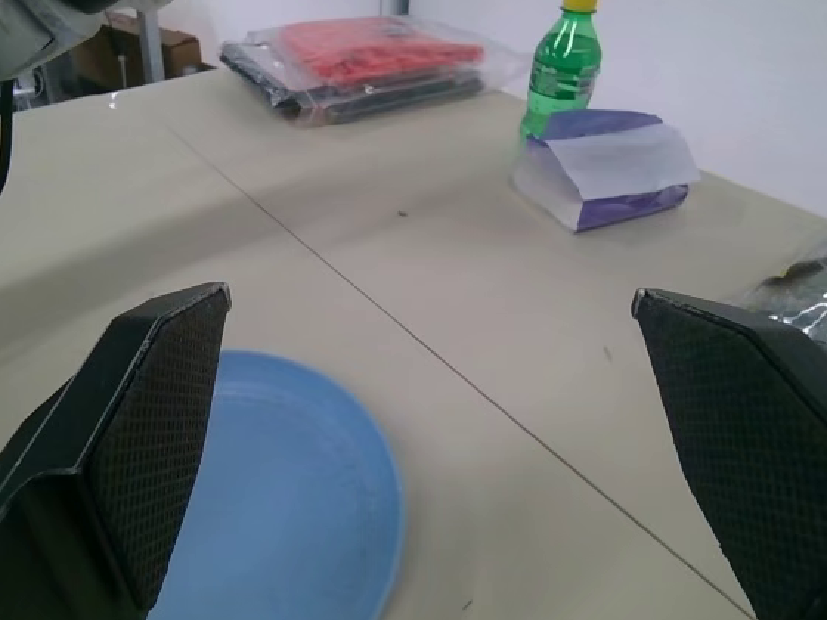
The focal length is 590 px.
Operator: What is the depth value of the small white-and-purple packet seen at 606,167? (in cm)
Robot: 51
Operator: What's the small white-and-purple packet seen at 606,167's width? (in cm)
Robot: 15
